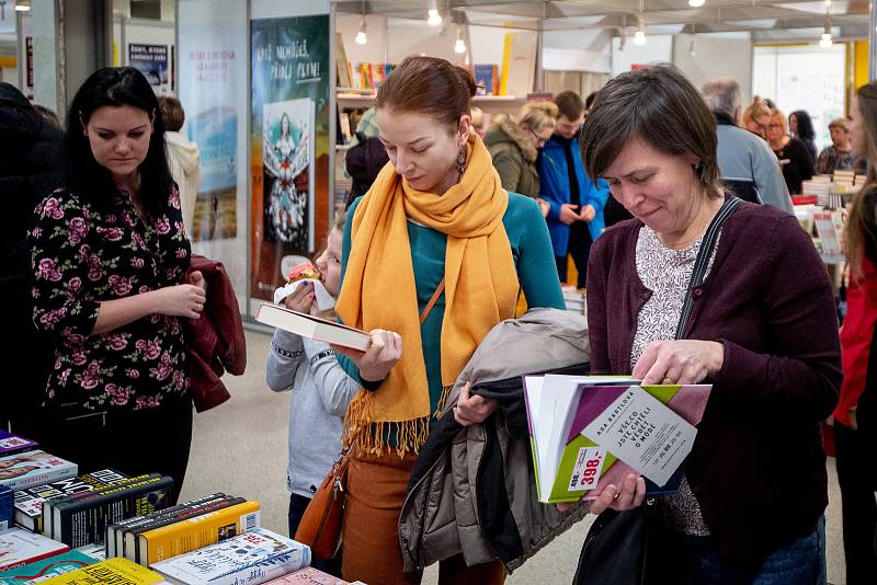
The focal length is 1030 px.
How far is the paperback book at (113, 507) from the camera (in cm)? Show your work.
Opposite edges: (42, 529), (172, 493)
True size ≈ 26.4 cm
Apparent size = sqrt((172 - 42)^2 + (529 - 493)^2) = 135 px
Distance from the camera = focal length * true size / apparent size = 1030 * 26.4 / 135 = 201.4 cm
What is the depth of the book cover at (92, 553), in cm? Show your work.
Opposite edges: (76, 549), (105, 549)
True size ≈ 5.5 cm
Apparent size = 105 - 76 = 29 px
Distance from the camera = focal length * true size / apparent size = 1030 * 5.5 / 29 = 195.3 cm
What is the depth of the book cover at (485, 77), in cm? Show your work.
Opposite edges: (485, 63), (485, 95)
True size ≈ 29.6 cm
Apparent size = 95 - 63 = 32 px
Distance from the camera = focal length * true size / apparent size = 1030 * 29.6 / 32 = 952.8 cm
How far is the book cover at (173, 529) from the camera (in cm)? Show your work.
Opposite edges: (106, 552), (259, 506)
True size ≈ 30.0 cm
Apparent size = sqrt((259 - 106)^2 + (552 - 506)^2) = 160 px
Distance from the camera = focal length * true size / apparent size = 1030 * 30.0 / 160 = 193.1 cm
